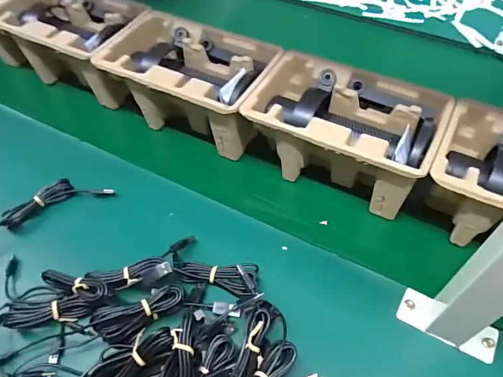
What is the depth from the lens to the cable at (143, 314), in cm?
40.5
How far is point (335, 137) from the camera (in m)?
0.455
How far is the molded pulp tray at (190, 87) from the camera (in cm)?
56.6
